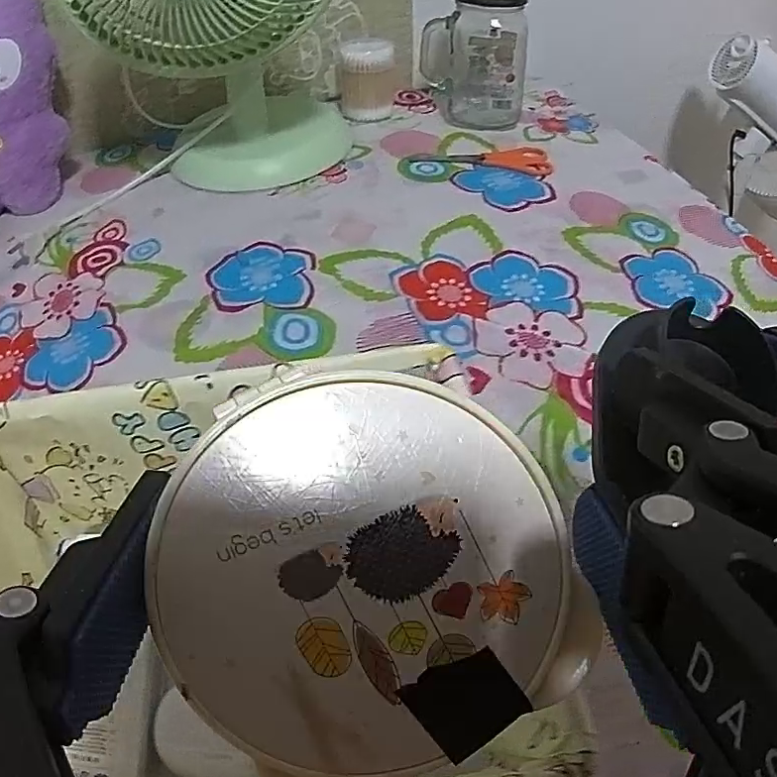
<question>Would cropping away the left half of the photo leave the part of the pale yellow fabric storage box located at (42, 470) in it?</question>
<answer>no</answer>
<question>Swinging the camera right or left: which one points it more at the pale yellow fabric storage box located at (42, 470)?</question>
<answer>left</answer>
